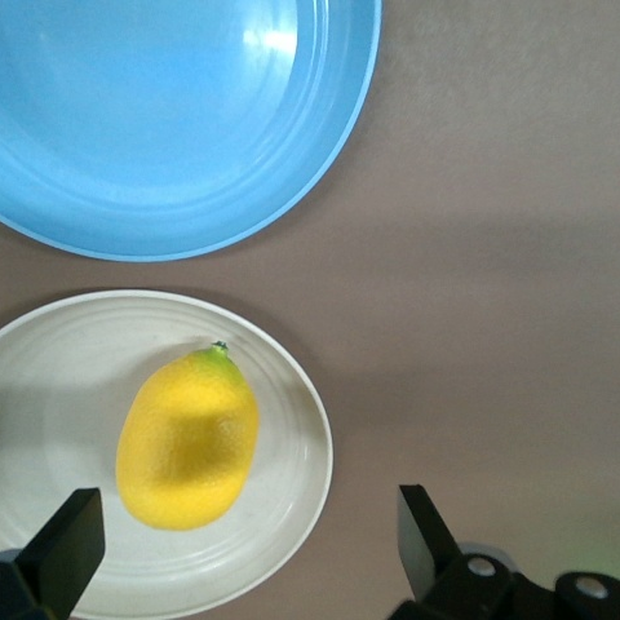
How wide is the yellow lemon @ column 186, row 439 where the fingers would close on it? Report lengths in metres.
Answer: 0.058
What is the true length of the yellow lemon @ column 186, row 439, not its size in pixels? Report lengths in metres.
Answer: 0.081
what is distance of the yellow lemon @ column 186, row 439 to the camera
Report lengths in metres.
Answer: 0.207
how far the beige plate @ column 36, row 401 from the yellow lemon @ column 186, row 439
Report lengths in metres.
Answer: 0.092
